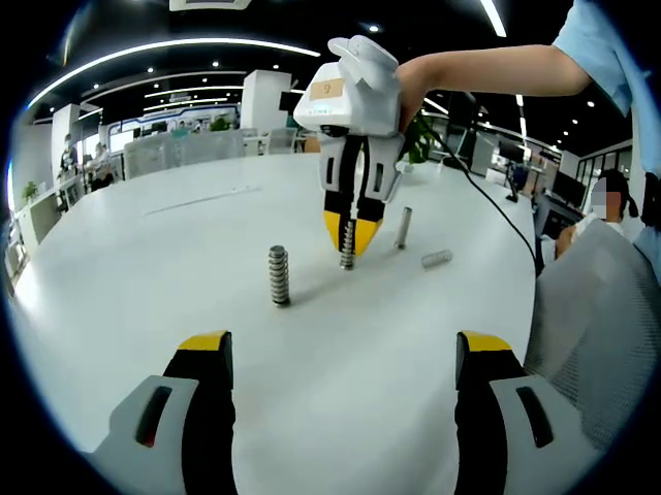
farthest of the bare pin at pixel column 403, row 228 and the spot at pixel column 329, row 400: the bare pin at pixel column 403, row 228
depth at the loose spring at pixel column 436, row 259: 267 mm
more distant: the spot at pixel column 475, row 112 or the spot at pixel column 221, row 150: the spot at pixel column 475, row 112
closer to viewer the spot at pixel column 261, row 383 vs the spot at pixel column 215, row 173: the spot at pixel column 261, row 383
